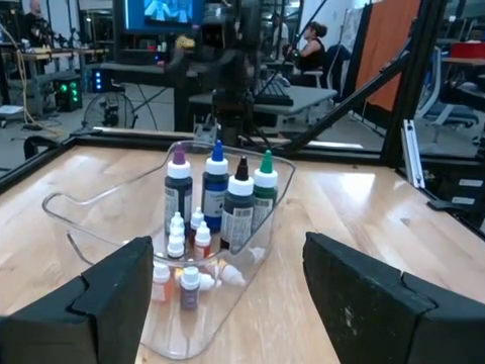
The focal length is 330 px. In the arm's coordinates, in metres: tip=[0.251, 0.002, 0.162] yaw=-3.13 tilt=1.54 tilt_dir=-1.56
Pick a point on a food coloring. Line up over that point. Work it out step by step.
Food coloring: at (218, 190)
Spot straight below the gripper: below the picture
Error right in the picture ≈ 0.018 m
Error up in the picture ≈ 0.242 m
Picture right, in the arm's axes = (cos(yaw), sin(yaw)) = (cos(-3.13), sin(-3.13)) = (-1.000, -0.012)
Picture up, in the arm's axes = (-sin(yaw), cos(yaw)) = (0.012, -1.000)
Move = error right * picture right + error up * picture up = 0.018 * (-1.000, -0.012) + 0.242 * (0.012, -1.000) = (-0.015, -0.242) m
Goal = tip + move = (0.251, 0.002) + (-0.015, -0.242) = (0.236, -0.240) m
Distance to move = sqrt((-0.015)^2 + (-0.242)^2) = 0.242 m
Lined up to begin with (within 0.02 m)? 0.242 >= 0.02, so no
